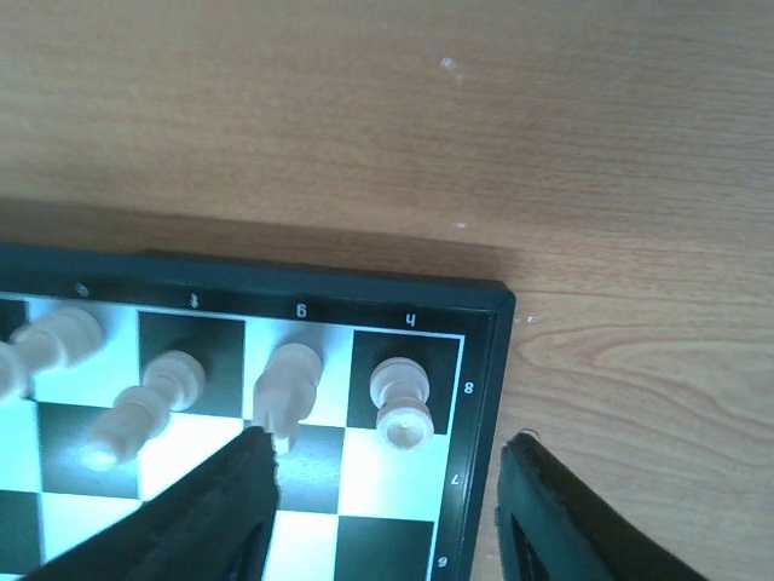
to get to the board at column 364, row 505, which way does the gripper go and how far on each axis
Measure in meters. Use signs: + is right and down and forward.
=> [-0.01, 0.06, 0.04]
